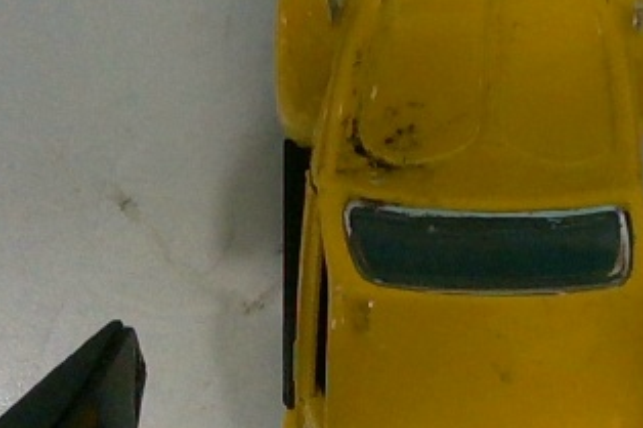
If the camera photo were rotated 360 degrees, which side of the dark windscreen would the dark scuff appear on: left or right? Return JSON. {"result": "left"}
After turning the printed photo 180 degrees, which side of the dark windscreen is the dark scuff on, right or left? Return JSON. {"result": "right"}
